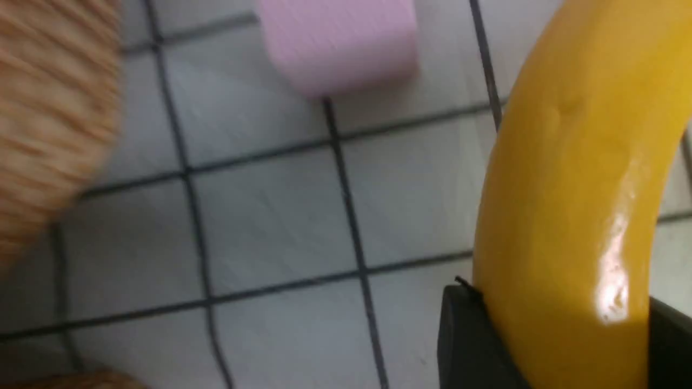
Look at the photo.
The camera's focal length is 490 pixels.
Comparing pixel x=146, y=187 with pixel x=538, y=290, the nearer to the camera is pixel x=538, y=290.
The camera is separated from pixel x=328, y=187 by 16.4 cm.
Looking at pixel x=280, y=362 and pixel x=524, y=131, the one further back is pixel x=280, y=362.
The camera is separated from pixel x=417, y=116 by 16.2 cm.
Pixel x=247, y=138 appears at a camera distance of 16.8 cm.
